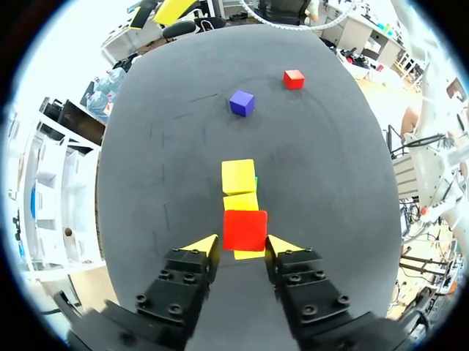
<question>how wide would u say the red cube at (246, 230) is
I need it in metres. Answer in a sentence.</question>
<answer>The span of the red cube at (246, 230) from edge to edge is 0.031 m.</answer>
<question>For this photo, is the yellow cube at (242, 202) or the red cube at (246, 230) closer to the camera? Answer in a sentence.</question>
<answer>Comparing how far the yellow cube at (242, 202) and the red cube at (246, 230) are from the camera, the nearer is the red cube.</answer>
